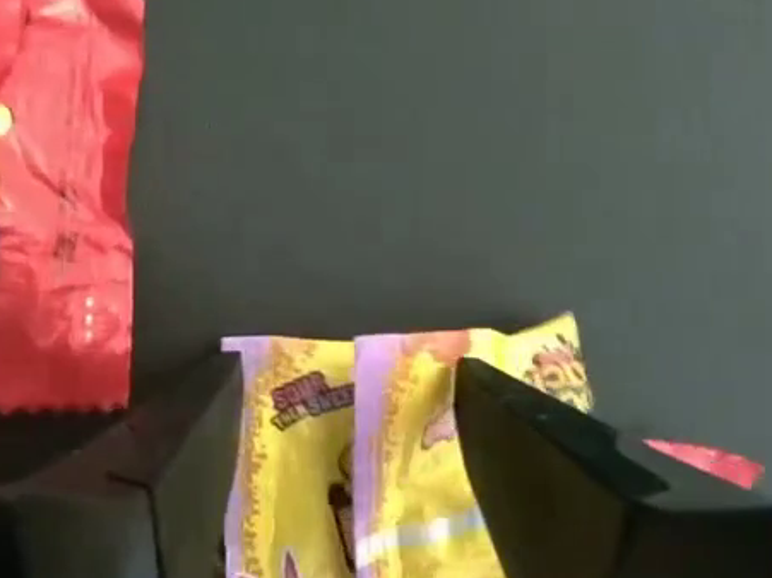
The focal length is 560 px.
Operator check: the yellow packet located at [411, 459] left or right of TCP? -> Should be right.
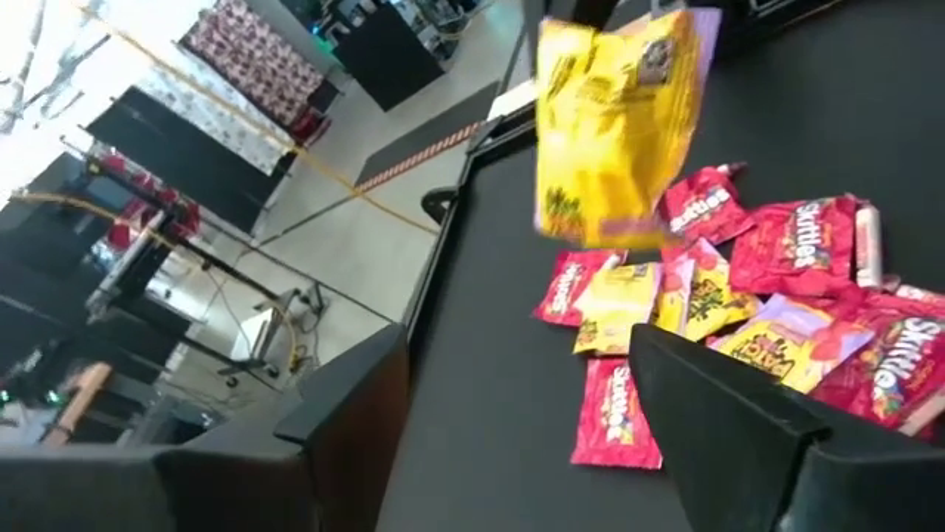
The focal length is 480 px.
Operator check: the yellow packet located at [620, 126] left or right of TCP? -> Should be right.
